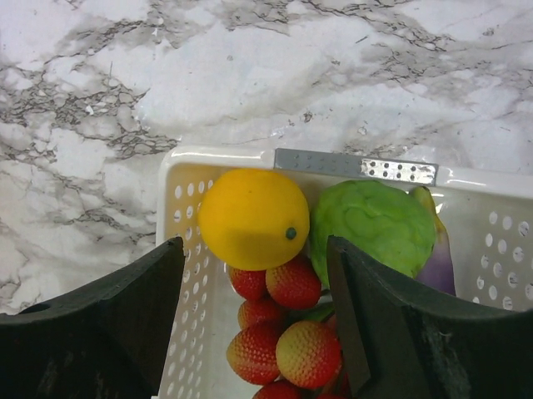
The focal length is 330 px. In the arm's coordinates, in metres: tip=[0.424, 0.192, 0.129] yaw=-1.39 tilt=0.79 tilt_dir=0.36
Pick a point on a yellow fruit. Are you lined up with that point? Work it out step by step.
Yellow fruit: at (254, 209)
Where the gripper would land if lowered straight down: (269, 231)
Gap right in the picture ≈ -0.009 m
Gap up in the picture ≈ 0.012 m
Picture right, in the arm's axes = (cos(yaw), sin(yaw)) = (cos(-1.39), sin(-1.39)) = (0.180, -0.984)
Picture up, in the arm's axes = (-sin(yaw), cos(yaw)) = (0.984, 0.180)
Move = gap right · picture right + gap up · picture up = -0.009 · (0.180, -0.984) + 0.012 · (0.984, 0.180) = (0.010, 0.011) m
New position = tip + move = (0.424, 0.192) + (0.010, 0.011) = (0.434, 0.203) m
Distance to move = √(0.010² + 0.011²) = 0.015 m
Lined up (within 0.02 m)? 0.015 < 0.02, so yes
